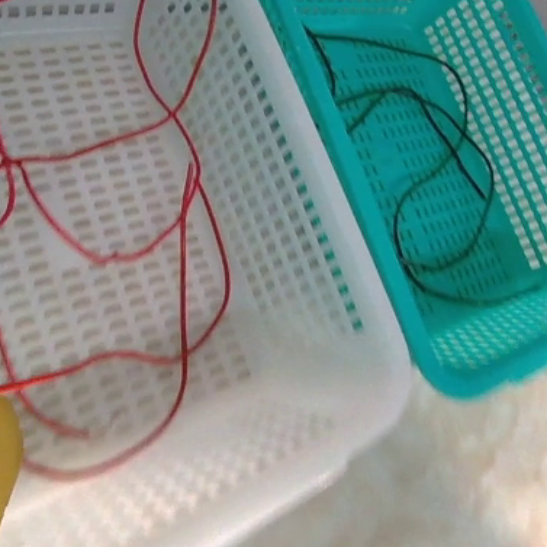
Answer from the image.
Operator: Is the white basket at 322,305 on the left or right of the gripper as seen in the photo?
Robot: Right
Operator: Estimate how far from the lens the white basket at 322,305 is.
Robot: 334 mm
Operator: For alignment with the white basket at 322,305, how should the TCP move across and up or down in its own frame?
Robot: 11 mm to the right, 119 mm down
